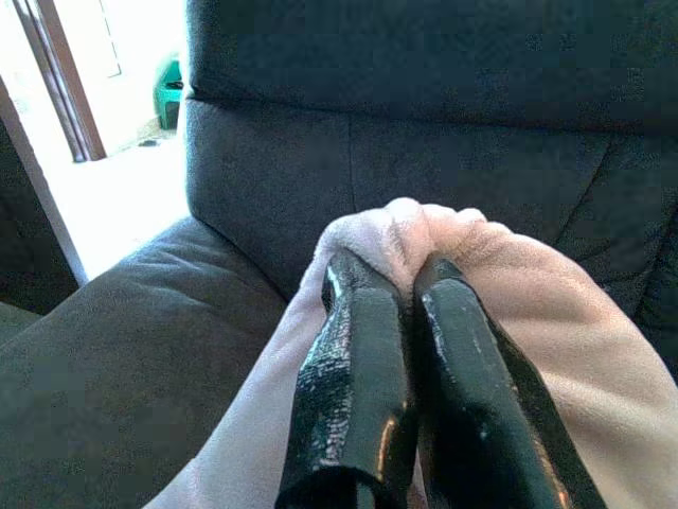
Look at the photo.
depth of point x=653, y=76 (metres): 0.446
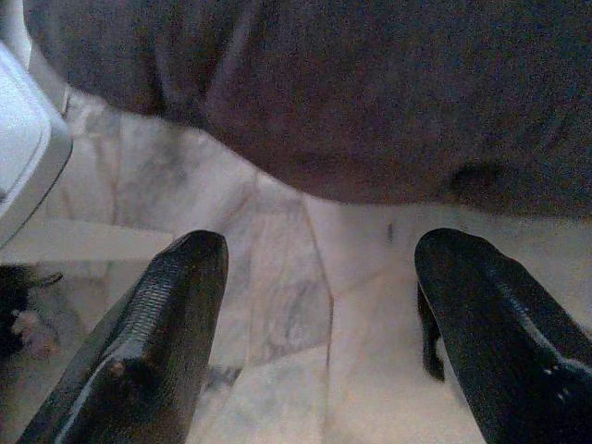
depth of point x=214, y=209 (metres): 0.700
